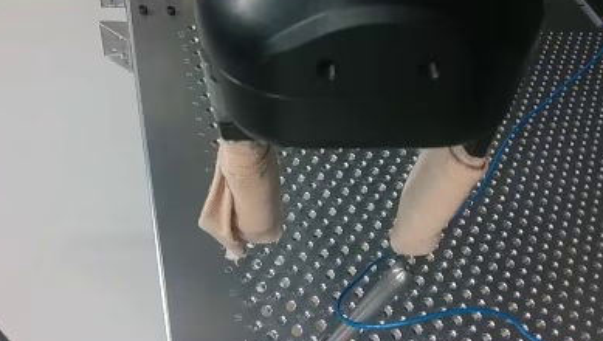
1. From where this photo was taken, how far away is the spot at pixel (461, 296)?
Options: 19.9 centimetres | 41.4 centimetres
41.4 centimetres
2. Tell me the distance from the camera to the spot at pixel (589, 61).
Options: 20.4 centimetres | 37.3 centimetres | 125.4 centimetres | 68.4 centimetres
68.4 centimetres
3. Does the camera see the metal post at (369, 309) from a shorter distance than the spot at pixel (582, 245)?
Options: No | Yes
Yes
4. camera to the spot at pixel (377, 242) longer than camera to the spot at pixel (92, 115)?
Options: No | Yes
No
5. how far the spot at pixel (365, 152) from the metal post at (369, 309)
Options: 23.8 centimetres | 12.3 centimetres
23.8 centimetres
